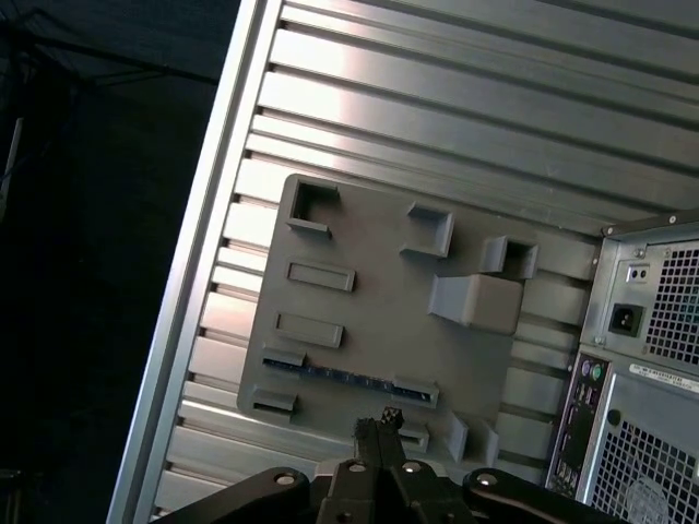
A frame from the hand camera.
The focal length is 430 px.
Question: Next, the distance between the spot at column 220, row 96 and the grey fixture plate at pixel column 372, row 294. (in cm)
Answer: 21.8cm

Question: Distance from the spot at column 108, row 326 to the spot at column 239, row 237, in cm?
Answer: 98.6cm

Question: Camera-to-grey fixture plate at pixel column 372, row 294 range, in cm?
Answer: 36.4cm

